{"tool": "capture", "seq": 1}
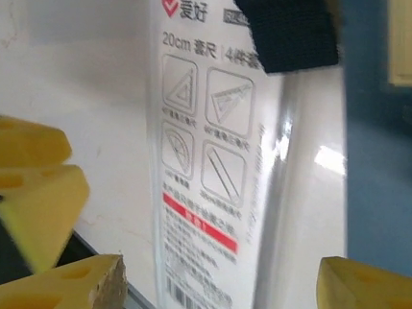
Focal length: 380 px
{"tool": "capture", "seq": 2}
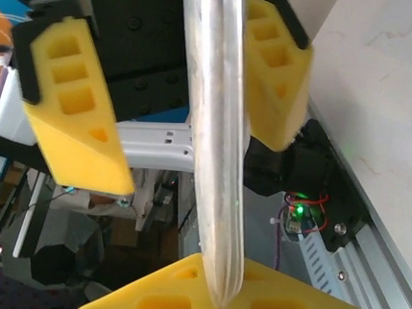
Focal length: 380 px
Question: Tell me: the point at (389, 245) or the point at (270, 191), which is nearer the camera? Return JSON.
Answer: {"estimate": "point at (389, 245)"}

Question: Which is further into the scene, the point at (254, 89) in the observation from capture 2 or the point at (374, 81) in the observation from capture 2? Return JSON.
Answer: {"estimate": "point at (374, 81) in the observation from capture 2"}

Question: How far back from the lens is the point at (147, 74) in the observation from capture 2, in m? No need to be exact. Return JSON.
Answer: {"estimate_m": 0.18}

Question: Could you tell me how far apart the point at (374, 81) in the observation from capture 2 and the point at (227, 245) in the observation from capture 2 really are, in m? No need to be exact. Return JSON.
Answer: {"estimate_m": 0.44}

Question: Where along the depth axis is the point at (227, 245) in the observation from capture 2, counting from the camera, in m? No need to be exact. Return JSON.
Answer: {"estimate_m": 0.07}

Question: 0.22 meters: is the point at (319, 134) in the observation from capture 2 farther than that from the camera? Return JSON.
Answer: {"estimate": true}

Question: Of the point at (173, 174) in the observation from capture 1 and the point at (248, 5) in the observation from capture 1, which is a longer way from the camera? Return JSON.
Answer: {"estimate": "point at (173, 174) in the observation from capture 1"}

